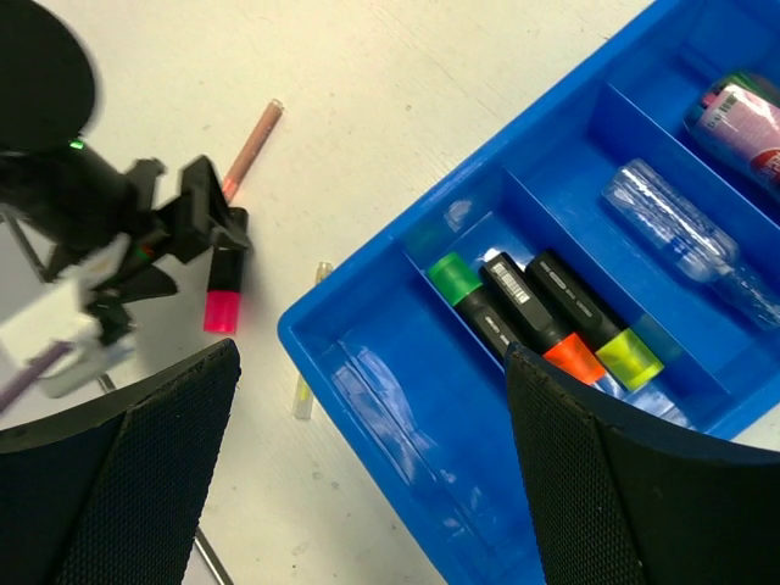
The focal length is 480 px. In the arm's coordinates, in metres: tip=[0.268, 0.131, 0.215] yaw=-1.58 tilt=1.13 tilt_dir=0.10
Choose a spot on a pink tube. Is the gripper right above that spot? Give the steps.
Pink tube: pixel (746, 120)
Going straight down, the gripper lands at: (443, 385)
Offset right in the picture ≈ 0.191 m
Offset up in the picture ≈ 0.154 m
Picture right, in the arm's axes = (cos(yaw), sin(yaw)) = (cos(-1.58), sin(-1.58)) = (-0.009, -1.000)
Picture up, in the arm's axes = (-sin(yaw), cos(yaw)) = (1.000, -0.009)
Move = offset right × picture right + offset up × picture up = 0.191 × (-0.009, -1.000) + 0.154 × (1.000, -0.009) = (0.152, -0.192) m
New position = tip + move = (0.268, 0.131) + (0.152, -0.192) = (0.420, -0.061) m
Distance to move = √(0.152² + (-0.192)²) = 0.245 m
Lined up (within 0.02 m)? 0.245 ≥ 0.02, so no
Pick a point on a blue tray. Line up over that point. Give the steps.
Blue tray: pixel (367, 404)
Going straight down, the gripper lands at: (443, 385)
Offset right in the picture ≈ -0.056 m
Offset up in the picture ≈ -0.014 m
Picture right, in the arm's axes = (cos(yaw), sin(yaw)) = (cos(-1.58), sin(-1.58)) = (-0.009, -1.000)
Picture up, in the arm's axes = (-sin(yaw), cos(yaw)) = (1.000, -0.009)
Move = offset right × picture right + offset up × picture up = -0.056 × (-0.009, -1.000) + (-0.014) × (1.000, -0.009) = (-0.013, 0.056) m
New position = tip + move = (0.268, 0.131) + (-0.013, 0.056) = (0.255, 0.187) m
Distance to move = √((-0.013)² + 0.056²) = 0.057 m
Lined up before moving (within 0.02 m)? 0.057 ≥ 0.02, so no
